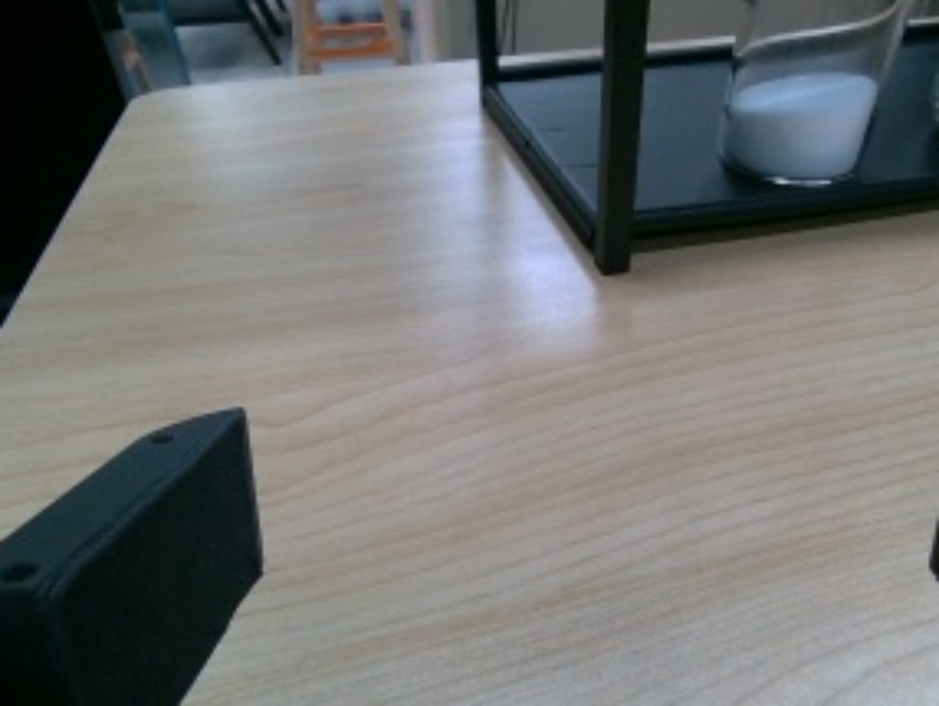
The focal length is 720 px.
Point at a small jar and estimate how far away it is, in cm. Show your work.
Position in the image: (815, 47)
Opposite edges: (733, 72), (875, 95)
Apparent size = √((875 - 733)² + (95 - 72)²) = 144 px
Physical size ≈ 5.3 cm
Depth = focal length × physical size / apparent size = 720 × 5.3 / 144 = 26.5 cm
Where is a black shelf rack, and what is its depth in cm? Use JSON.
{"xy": [609, 119], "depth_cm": 21.8}
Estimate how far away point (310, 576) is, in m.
0.157
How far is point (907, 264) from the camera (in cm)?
25.4
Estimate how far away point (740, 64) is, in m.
0.276
